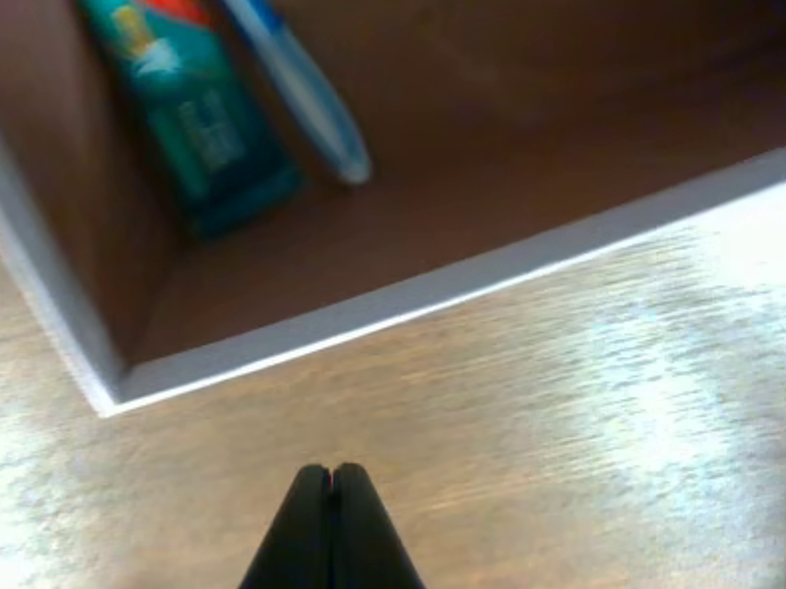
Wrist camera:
Q: What move in the plane normal to the approach direction makes the tool tip face the toothbrush seen at column 318, row 106 head-on? Measure in centimetres. Roughly is fine. Return JSON. Use signs: + is right and up.
A: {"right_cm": -1, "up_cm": 3}
Q: How far should I advance the hand so its fingertips are level with the toothbrush seen at column 318, row 106? Measure in centimetres. Roughly is fine. Return JSON.
A: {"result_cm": 11}
